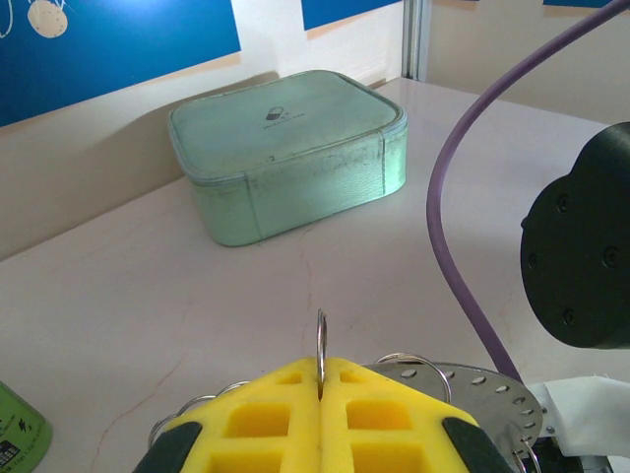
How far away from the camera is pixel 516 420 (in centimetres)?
13.7

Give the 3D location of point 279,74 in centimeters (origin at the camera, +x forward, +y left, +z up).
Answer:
(63.5, 6.0, 26.6)

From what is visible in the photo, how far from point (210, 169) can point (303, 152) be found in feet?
0.311

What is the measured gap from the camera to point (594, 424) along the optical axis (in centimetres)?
15.9

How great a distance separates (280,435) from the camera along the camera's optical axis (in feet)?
0.238

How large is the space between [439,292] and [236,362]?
0.186 m

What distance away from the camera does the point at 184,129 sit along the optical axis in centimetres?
45.7

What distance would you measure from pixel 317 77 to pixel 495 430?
51.0cm

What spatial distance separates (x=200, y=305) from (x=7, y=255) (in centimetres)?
30.4

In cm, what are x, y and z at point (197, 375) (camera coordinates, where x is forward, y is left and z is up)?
(30.8, 9.4, -11.2)

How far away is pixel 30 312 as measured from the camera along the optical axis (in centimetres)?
38.1

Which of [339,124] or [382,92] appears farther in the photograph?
[382,92]

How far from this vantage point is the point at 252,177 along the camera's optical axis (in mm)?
378

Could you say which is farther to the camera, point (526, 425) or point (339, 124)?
point (339, 124)

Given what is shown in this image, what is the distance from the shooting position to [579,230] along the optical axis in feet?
0.400

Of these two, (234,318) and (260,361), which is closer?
(260,361)

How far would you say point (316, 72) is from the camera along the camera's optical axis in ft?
1.859
